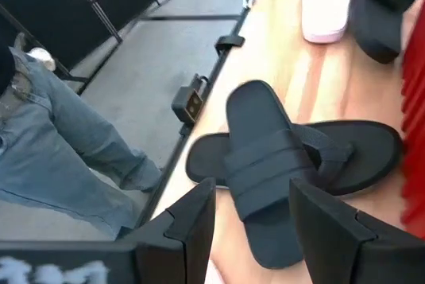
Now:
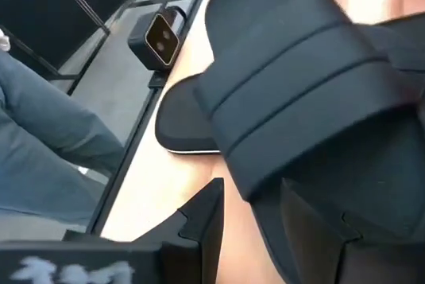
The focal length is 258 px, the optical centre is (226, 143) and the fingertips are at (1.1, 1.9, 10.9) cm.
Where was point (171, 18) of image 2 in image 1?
[198, 85]
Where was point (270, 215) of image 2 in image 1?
[257, 231]
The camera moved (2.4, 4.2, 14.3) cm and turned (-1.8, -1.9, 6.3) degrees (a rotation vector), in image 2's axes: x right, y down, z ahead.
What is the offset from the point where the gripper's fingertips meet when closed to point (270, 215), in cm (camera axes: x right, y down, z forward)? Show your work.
Same point in image 1: (257, 231)
Lens distortion: small
Corrected for the turn = (257, 231) rotated by (1.8, 1.9, -6.3) degrees = (274, 218)
Shift in x = 274 − 270 = 4 px, too small to triangulate
Estimated depth ≈ 11.9 cm
Right of the camera = (x − centre x) × depth / focal length = (270 − 226) × 11.9 / 258 = 2.0 cm
Down from the camera = (y − centre y) × depth / focal length = (215 − 143) × 11.9 / 258 = 3.3 cm
Offset = (right, down, depth) − fingertips = (2.0, 3.3, 11.9) − (1.1, 1.9, 10.9) = (0.9, 1.4, 1.0) cm
Would closing now pinch that exact spot? maybe
